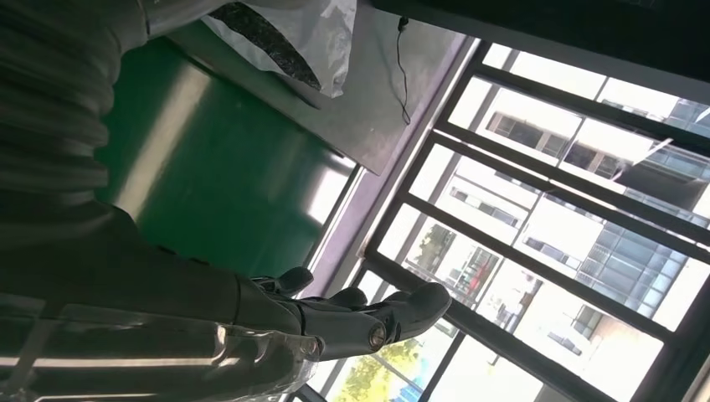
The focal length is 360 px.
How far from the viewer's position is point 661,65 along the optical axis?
0.294 meters

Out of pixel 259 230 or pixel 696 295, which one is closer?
pixel 259 230

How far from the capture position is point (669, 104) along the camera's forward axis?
6.763ft

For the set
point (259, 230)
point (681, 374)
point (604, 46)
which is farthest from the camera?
point (681, 374)

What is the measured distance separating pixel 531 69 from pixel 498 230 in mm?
1106

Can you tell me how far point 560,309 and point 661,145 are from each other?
43.71 inches

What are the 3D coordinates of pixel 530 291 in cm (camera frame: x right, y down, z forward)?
(105.2, 51.3, 213.6)

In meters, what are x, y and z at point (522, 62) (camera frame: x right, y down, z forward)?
(1.129, -0.963, 2.403)

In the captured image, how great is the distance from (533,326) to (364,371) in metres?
1.081

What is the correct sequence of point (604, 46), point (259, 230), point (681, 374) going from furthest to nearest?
point (681, 374)
point (259, 230)
point (604, 46)

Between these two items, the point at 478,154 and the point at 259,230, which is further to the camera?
the point at 478,154

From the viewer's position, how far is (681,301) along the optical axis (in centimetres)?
188.6

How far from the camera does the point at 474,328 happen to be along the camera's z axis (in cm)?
217.3

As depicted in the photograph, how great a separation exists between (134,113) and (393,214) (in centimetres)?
214.6

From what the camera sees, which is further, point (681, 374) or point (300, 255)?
point (681, 374)

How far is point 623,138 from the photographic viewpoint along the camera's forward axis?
213.2cm

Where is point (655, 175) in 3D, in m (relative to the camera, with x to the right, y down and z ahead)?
(1.726, -0.174, 2.037)

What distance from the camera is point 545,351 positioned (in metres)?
2.051

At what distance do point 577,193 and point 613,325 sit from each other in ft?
2.512

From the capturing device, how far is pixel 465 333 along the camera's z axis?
2183mm

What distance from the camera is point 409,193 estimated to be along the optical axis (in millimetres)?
2461

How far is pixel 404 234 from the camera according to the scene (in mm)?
2430

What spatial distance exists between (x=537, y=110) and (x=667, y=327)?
142.2 centimetres
